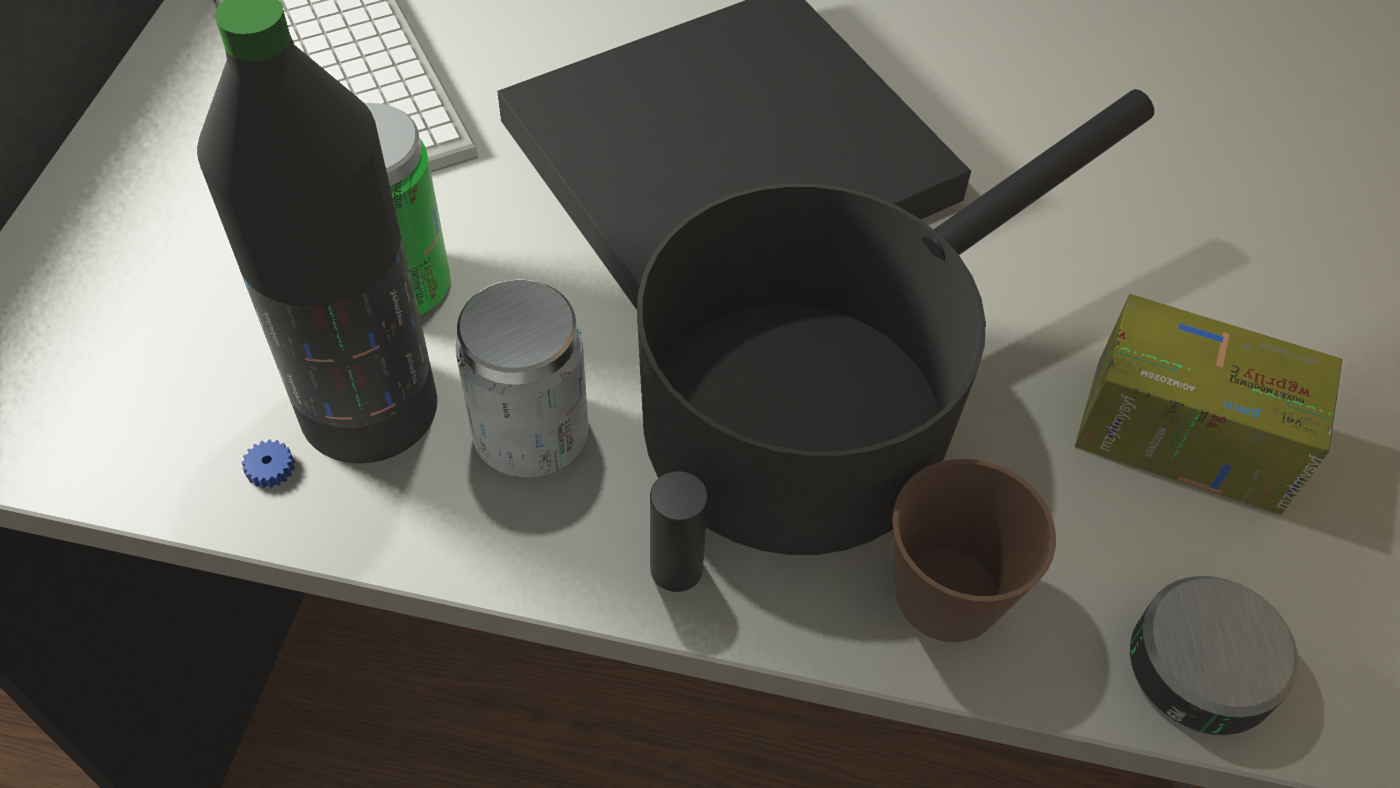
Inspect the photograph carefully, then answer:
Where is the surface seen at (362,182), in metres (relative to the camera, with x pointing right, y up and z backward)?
(-0.168, 0.105, -0.662)

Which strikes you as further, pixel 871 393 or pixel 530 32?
pixel 530 32

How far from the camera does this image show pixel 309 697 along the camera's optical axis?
1565 mm

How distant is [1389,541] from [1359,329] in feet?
0.55

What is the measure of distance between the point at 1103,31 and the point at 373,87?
0.59 metres

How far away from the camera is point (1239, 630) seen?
29.26 inches

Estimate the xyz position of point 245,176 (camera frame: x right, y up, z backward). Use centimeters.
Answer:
(-21.7, 10.4, -63.6)

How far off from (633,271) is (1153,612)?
38.7 centimetres

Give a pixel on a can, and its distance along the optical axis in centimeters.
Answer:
(1213, 655), 73.4 centimeters

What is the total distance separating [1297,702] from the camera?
0.76 metres

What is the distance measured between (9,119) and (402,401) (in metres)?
0.37

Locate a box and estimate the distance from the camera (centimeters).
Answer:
[720,127], 96.8 centimeters

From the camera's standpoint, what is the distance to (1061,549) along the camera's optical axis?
2.657 feet

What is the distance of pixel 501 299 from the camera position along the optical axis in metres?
0.77

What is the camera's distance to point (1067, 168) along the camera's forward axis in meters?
0.82

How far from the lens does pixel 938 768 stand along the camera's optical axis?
1.54 m

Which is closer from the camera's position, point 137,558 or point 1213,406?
point 1213,406

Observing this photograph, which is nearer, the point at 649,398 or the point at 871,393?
the point at 649,398

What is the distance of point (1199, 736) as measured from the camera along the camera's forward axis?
0.74 m
